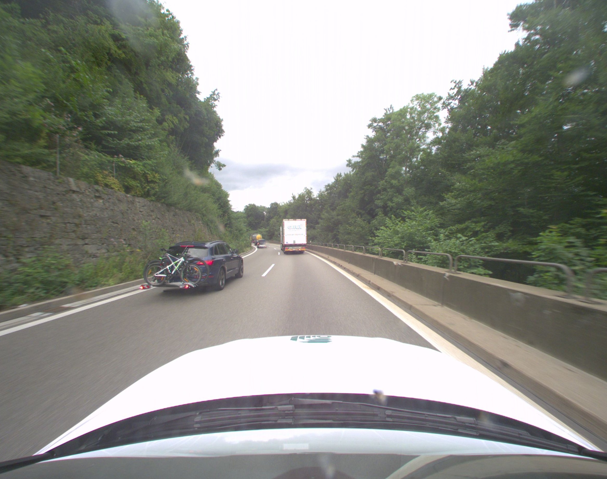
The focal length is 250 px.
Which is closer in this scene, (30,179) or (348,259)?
(30,179)

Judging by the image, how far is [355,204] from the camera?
39441 mm

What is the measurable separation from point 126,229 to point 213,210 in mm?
13552

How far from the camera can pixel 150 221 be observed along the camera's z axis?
11465 mm

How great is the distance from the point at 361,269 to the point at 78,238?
10966 millimetres

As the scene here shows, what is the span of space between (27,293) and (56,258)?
101 centimetres

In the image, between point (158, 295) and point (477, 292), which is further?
point (158, 295)

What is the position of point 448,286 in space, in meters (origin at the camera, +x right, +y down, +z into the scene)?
(3.05, 0.97, 5.22)

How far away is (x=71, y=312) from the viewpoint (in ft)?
19.1

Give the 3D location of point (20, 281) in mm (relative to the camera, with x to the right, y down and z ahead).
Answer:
(-7040, 1042, 6385)

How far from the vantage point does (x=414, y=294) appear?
6.36 m

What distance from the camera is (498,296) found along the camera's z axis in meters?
3.81

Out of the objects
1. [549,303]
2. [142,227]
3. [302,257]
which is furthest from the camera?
[302,257]

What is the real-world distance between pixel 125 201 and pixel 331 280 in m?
10.0

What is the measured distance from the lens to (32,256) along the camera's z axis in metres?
7.10

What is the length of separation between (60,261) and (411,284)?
9689 millimetres

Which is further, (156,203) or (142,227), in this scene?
(156,203)

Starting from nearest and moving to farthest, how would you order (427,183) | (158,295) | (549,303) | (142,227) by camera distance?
(549,303)
(158,295)
(142,227)
(427,183)

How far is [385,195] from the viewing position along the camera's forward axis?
29.8m

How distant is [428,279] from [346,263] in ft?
29.2

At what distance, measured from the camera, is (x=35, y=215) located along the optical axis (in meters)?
7.42

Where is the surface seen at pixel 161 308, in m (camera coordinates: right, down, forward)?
(-3.23, 1.56, 5.77)

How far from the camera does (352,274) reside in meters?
10.8
